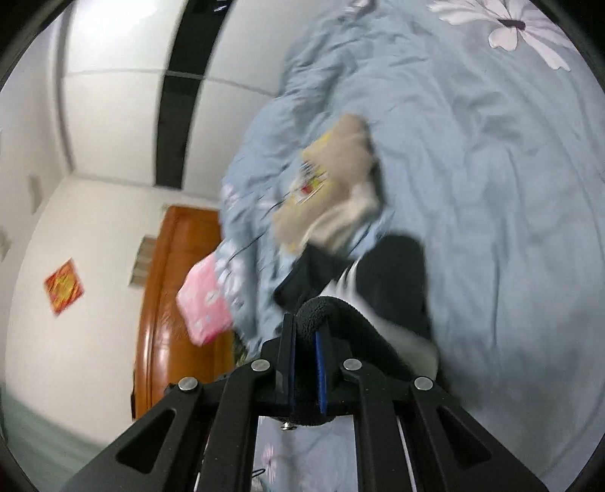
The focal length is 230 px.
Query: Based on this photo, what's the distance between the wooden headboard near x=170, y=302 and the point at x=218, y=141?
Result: Around 44 in
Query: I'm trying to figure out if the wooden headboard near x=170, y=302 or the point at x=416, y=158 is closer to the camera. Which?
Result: The point at x=416, y=158
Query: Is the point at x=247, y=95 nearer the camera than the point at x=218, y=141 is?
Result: Yes
